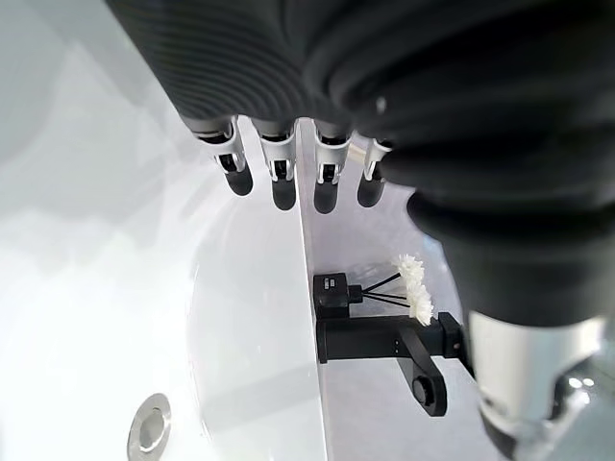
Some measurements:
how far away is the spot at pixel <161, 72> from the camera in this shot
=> about 65 mm
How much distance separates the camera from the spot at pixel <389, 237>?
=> about 421 mm
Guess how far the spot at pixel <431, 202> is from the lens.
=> about 81 mm
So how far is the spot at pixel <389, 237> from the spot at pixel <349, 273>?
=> about 76 mm
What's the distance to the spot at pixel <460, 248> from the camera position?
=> about 79 mm
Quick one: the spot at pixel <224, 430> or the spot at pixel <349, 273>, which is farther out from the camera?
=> the spot at pixel <349, 273>
